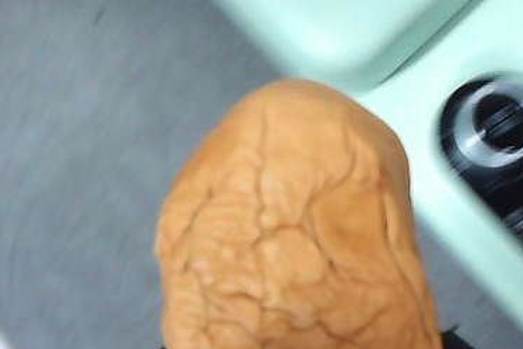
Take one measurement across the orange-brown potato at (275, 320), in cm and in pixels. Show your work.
True size ≈ 4.5 cm
Edge pixels: (165, 338), (431, 297)
Size in pixels = √((431 − 165)² + (338 − 297)²) = 269 px
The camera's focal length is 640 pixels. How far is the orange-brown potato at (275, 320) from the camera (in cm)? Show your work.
Depth = focal length × true size ÷ size in pixels = 640 × 4.5 ÷ 269 = 10.7 cm
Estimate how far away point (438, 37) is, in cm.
28.0
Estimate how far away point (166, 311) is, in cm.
10.7
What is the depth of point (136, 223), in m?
0.35
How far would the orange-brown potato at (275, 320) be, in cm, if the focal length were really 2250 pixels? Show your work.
Depth = focal length × true size ÷ size in pixels = 2250 × 4.5 ÷ 269 = 37.6 cm
